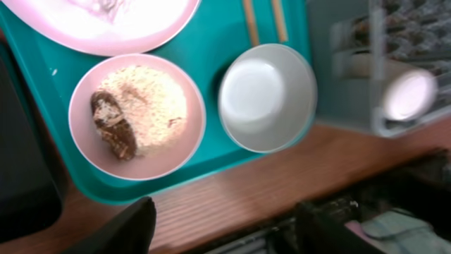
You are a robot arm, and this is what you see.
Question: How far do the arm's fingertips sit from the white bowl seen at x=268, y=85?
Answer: 0.222 metres

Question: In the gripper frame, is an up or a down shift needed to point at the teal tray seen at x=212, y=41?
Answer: up

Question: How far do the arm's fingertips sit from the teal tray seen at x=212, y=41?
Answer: 0.214 metres

